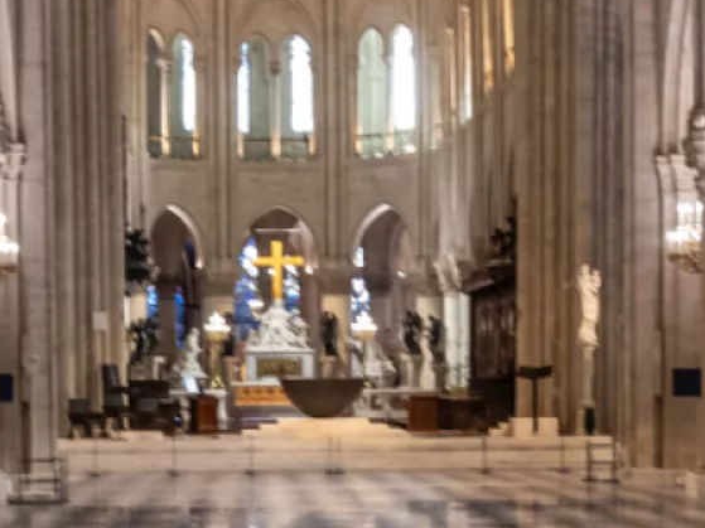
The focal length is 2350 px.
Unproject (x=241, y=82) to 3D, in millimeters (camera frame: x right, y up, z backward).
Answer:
(-3471, 5689, -74051)

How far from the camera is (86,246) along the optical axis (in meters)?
45.1

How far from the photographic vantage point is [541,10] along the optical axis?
45.2m

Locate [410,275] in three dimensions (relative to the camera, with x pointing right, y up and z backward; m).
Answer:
(1.72, -0.34, -69.50)

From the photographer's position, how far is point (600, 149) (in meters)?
41.6

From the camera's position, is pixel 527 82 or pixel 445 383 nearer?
pixel 527 82

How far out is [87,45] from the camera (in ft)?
152

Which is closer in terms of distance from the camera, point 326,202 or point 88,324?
point 88,324

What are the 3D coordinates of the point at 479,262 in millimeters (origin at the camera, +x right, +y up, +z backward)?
(3001, 31, -55343)

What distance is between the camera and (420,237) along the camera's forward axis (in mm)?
70513

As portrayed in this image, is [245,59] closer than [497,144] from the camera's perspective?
No

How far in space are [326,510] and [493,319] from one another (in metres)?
25.0

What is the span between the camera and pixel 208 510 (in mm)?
28073

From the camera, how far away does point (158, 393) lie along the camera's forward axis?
49204mm

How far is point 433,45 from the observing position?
225 ft

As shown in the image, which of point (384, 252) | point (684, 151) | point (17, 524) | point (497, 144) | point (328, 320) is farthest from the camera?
point (384, 252)

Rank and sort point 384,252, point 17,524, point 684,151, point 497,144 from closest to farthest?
1. point 17,524
2. point 684,151
3. point 497,144
4. point 384,252

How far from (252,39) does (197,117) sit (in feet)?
9.97

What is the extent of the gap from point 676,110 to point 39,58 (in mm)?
9471

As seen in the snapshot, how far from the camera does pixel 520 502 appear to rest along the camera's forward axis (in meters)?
29.2

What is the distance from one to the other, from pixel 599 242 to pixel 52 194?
10.5 meters

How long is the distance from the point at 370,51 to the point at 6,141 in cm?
4344

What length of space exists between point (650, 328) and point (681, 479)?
2559 millimetres
